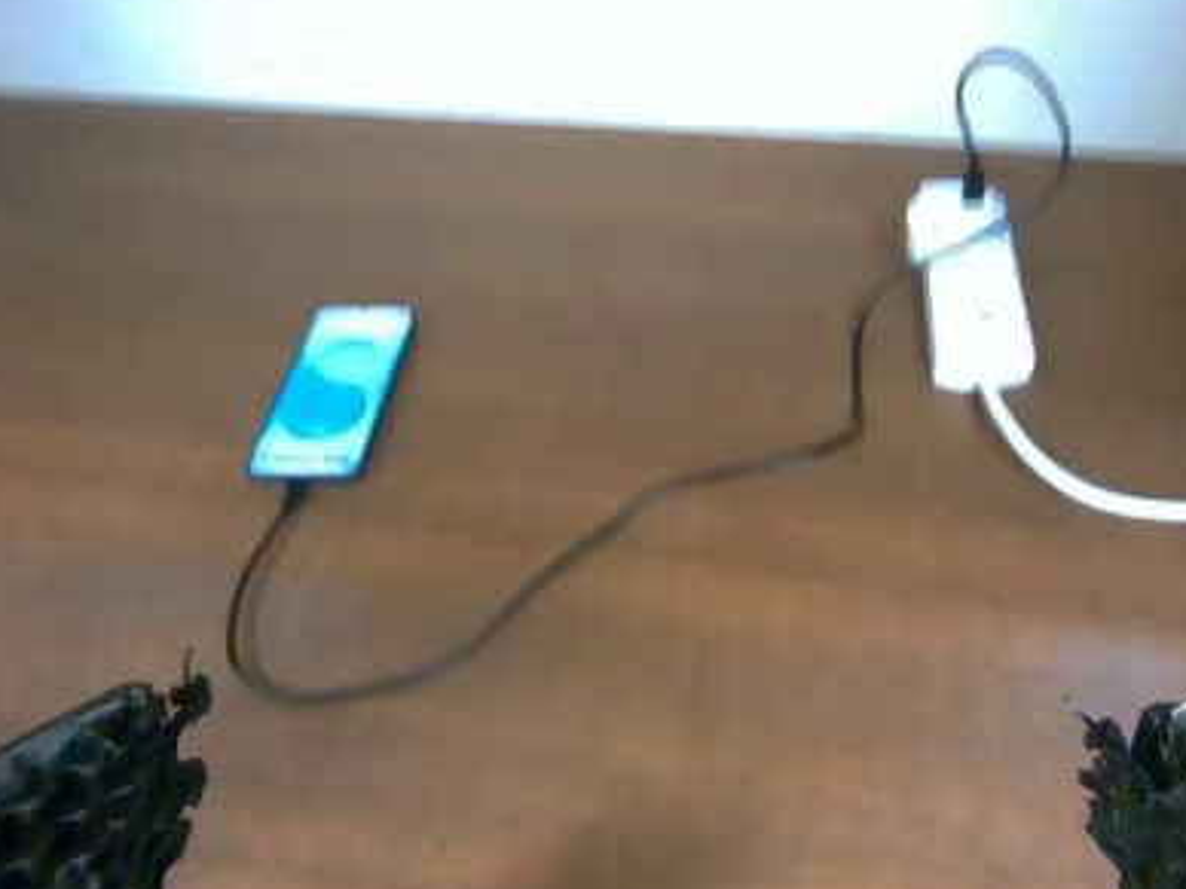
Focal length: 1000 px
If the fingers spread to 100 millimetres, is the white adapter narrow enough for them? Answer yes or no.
yes

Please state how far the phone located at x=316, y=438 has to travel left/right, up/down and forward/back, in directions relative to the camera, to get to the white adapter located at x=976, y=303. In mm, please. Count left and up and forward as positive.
[-444, 91, 42]

